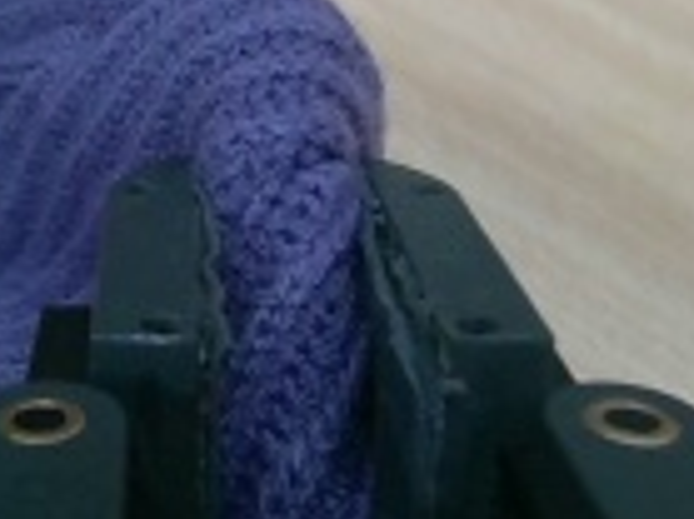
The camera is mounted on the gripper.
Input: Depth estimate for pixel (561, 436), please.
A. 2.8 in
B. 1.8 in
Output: A
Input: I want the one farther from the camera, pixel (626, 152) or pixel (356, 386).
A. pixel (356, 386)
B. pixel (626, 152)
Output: B
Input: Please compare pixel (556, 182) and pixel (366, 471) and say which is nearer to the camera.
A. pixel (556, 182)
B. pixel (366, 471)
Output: B
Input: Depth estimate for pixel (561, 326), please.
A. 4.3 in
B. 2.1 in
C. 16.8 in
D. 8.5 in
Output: D
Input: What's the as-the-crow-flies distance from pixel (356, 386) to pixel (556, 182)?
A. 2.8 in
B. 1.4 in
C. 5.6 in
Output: C
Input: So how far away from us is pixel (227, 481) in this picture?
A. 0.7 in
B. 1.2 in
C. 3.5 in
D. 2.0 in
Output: C
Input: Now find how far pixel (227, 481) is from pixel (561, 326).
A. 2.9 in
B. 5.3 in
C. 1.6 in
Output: B
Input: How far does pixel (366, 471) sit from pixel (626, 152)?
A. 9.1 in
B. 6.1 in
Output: B
